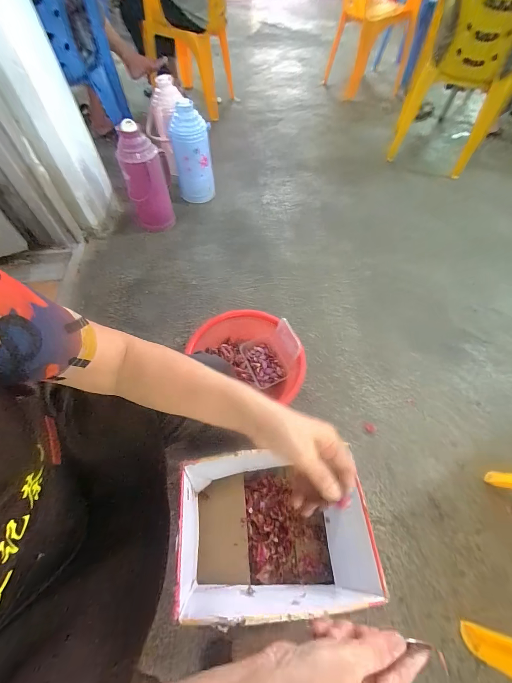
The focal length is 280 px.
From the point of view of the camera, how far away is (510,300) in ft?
3.376

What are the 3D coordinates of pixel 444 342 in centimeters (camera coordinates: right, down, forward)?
(65.7, 0.2, 97.1)

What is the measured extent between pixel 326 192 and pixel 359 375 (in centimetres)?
101.2

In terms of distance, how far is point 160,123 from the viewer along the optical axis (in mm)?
1276

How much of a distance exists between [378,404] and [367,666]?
68.8 centimetres

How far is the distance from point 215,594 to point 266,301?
833 mm

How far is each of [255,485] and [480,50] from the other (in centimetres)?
187.8

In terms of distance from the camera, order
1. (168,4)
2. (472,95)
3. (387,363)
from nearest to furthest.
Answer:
(387,363) < (168,4) < (472,95)

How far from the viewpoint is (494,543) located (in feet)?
2.223

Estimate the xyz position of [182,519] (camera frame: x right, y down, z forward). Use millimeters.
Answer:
(-149, 360, 563)

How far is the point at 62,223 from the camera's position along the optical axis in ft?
3.433

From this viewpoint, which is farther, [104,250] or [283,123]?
[283,123]

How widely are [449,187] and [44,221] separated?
1898 millimetres

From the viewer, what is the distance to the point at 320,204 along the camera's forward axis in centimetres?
133.3

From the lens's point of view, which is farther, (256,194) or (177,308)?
(256,194)

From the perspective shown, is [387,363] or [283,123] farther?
[283,123]

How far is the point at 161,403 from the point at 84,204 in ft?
3.629

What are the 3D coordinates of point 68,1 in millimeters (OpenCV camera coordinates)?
(-677, -1232, 1007)

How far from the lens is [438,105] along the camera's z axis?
1.831 m

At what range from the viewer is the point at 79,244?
110.7 cm

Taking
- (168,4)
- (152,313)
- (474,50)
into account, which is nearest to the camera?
(152,313)

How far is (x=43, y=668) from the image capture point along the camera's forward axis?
0.978ft

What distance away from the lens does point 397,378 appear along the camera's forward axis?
879 mm
